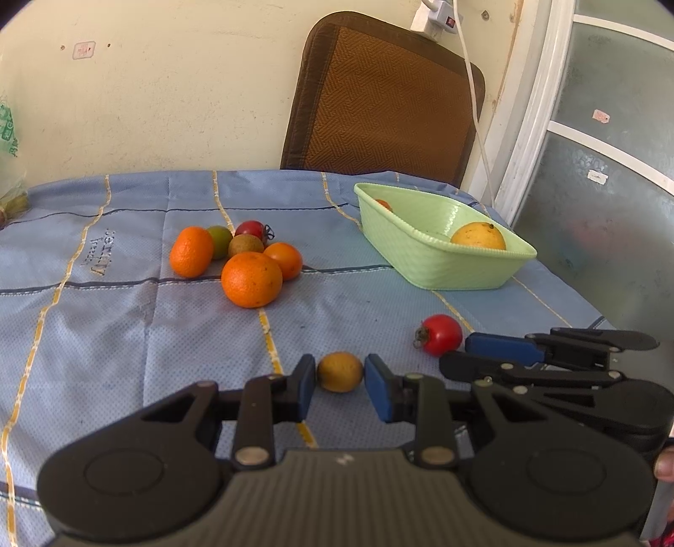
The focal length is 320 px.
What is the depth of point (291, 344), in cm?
18.3
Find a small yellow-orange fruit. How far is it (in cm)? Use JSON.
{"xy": [340, 372], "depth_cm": 14.9}
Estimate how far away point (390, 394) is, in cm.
10.6
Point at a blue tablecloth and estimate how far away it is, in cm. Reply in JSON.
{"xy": [126, 328], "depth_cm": 15.5}
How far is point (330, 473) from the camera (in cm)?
5.4
